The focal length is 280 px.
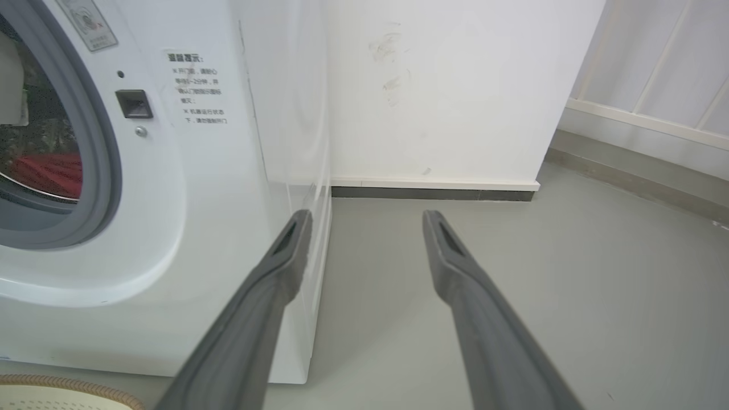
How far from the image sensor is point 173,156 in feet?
0.780

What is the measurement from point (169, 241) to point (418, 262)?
56.9 cm

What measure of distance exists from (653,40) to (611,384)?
1.259 metres

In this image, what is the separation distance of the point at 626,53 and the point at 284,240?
1566 mm

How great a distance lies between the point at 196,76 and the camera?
0.608 ft

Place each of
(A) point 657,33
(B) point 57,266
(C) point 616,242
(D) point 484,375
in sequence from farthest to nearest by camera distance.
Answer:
1. (A) point 657,33
2. (C) point 616,242
3. (B) point 57,266
4. (D) point 484,375

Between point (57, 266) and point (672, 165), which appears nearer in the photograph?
point (57, 266)

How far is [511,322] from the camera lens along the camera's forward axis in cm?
6.6

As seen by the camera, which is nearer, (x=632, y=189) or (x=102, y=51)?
(x=102, y=51)

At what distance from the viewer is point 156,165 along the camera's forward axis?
9.65 inches

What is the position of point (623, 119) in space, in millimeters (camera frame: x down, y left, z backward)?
(-355, -1108, -1143)

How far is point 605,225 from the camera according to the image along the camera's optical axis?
2.818 ft

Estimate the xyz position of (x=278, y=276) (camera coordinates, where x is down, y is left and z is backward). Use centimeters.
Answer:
(2.1, 2.4, -8.0)

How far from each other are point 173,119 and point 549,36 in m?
0.842

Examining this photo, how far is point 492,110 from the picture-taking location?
2.559ft

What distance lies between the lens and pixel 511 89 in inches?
29.45

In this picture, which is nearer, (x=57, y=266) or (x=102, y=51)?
(x=102, y=51)

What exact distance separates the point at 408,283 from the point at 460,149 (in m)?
0.438

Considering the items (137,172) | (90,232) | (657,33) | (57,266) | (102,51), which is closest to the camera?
(102,51)

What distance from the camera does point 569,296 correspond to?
648 mm

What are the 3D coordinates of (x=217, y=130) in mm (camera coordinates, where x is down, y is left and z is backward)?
(-54, 108, -207)

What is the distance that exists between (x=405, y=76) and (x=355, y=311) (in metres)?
0.603

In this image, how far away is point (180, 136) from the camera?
0.684 feet
